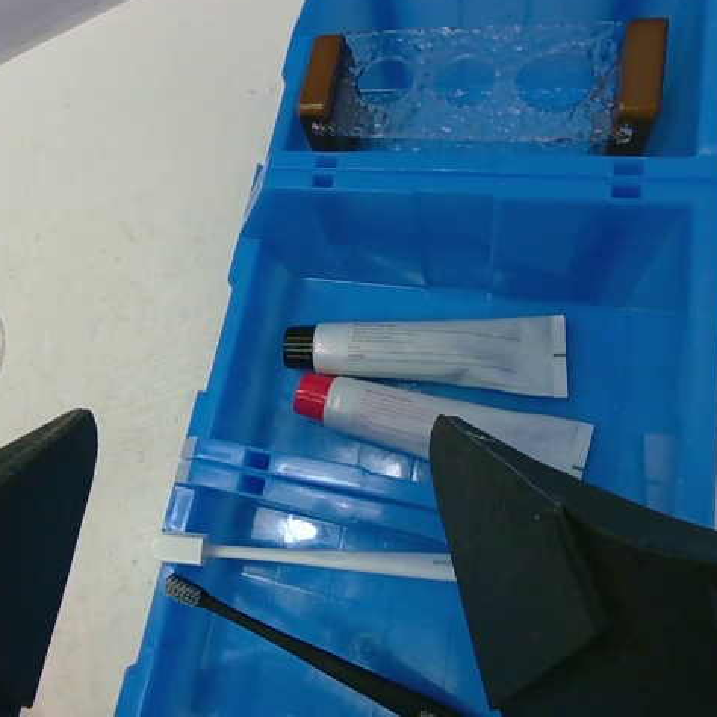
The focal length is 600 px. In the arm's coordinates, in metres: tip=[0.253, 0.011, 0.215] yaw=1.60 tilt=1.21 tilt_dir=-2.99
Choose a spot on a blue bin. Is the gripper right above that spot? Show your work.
Blue bin: pixel (610, 244)
Spot straight below the gripper: (347, 476)
Offset right in the picture ≈ 0.124 m
Offset up in the picture ≈ 0.108 m
Picture right, in the arm's axes = (cos(yaw), sin(yaw)) = (cos(1.60), sin(1.60)) = (-0.029, 1.000)
Picture up, in the arm's axes = (-sin(yaw), cos(yaw)) = (-1.000, -0.029)
Move = offset right · picture right + offset up · picture up = 0.124 · (-0.029, 1.000) + 0.108 · (-1.000, -0.029) = (-0.112, 0.121) m
New position = tip + move = (0.253, 0.011) + (-0.112, 0.121) = (0.141, 0.132) m
Distance to move = √((-0.112)² + 0.121²) = 0.165 m
Lined up (within 0.02 m)? 0.165 ≥ 0.02, so no
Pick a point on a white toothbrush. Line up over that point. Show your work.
White toothbrush: pixel (186, 549)
Spot straight below the gripper: (347, 476)
Offset right in the picture ≈ -0.091 m
Offset up in the picture ≈ -0.029 m
Picture right, in the arm's axes = (cos(yaw), sin(yaw)) = (cos(1.60), sin(1.60)) = (-0.029, 1.000)
Picture up, in the arm's axes = (-sin(yaw), cos(yaw)) = (-1.000, -0.029)
Move = offset right · picture right + offset up · picture up = -0.091 · (-0.029, 1.000) + (-0.029) · (-1.000, -0.029) = (0.032, -0.090) m
New position = tip + move = (0.253, 0.011) + (0.032, -0.090) = (0.285, -0.079) m
Distance to move = √(0.032² + (-0.090)²) = 0.096 m
Lined up already (within 0.02 m)? 0.096 ≥ 0.02, so no
